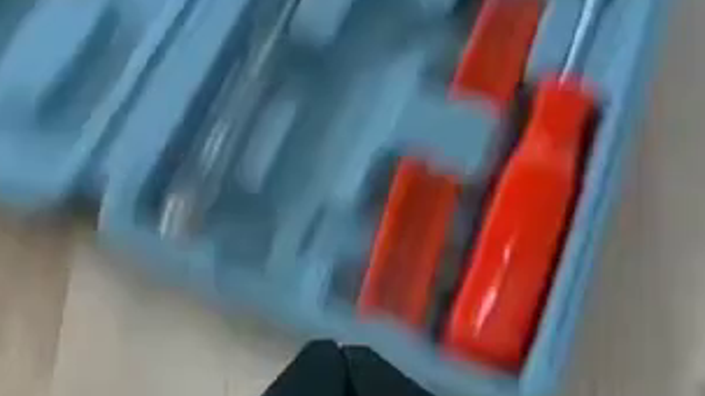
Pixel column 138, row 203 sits 19 centimetres from the camera.
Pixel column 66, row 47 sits 22 centimetres from the camera.
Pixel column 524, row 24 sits 24 centimetres from the camera.
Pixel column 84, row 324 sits 20 centimetres from the camera.
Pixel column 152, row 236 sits 19 centimetres from the camera.
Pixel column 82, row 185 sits 20 centimetres from the camera.
